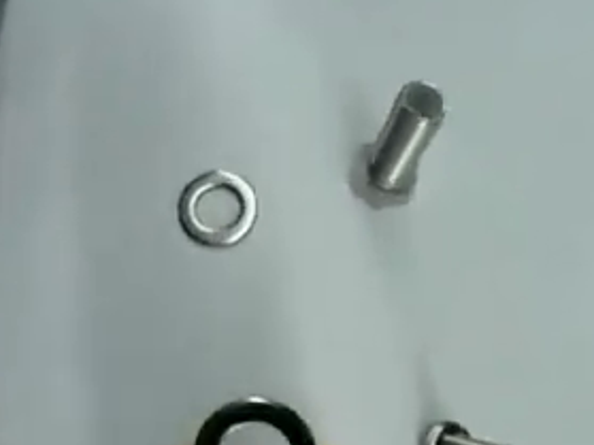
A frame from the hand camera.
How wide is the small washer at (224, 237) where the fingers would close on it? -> 3.6 cm, roughly.
